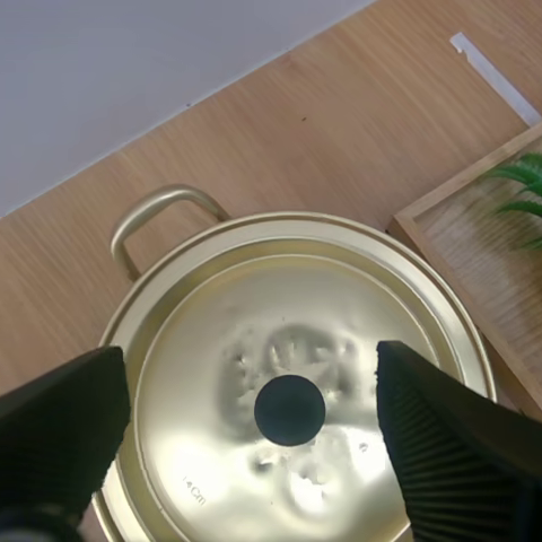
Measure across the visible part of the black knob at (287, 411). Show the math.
Physical span ~ 2.7 cm
Opposite edges: (254, 411), (325, 411)
Span in the image = 325 - 254 = 71 px
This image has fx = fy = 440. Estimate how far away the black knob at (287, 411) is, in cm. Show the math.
Distance = focal length * physical span / span in the image = 440 * 2.7 / 71 = 16.7 cm
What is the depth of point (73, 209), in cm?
28.7
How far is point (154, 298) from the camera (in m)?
0.193
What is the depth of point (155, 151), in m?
0.298
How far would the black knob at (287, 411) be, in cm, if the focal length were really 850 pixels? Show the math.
Distance = focal length * physical span / span in the image = 850 * 2.7 / 71 = 32.3 cm
